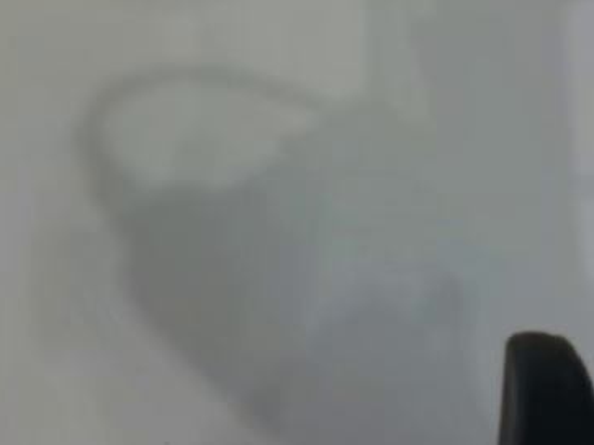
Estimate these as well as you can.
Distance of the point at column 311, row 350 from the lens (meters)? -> It's roughly 0.252 m from the lens.
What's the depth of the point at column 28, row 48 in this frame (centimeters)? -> Estimated at 26.2 cm.
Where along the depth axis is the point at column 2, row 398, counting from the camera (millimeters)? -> 230 mm from the camera.
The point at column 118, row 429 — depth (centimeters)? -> Maybe 23.4 cm.
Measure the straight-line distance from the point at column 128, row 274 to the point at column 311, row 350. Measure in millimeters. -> 49 mm
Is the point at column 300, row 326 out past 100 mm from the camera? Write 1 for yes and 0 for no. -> 1
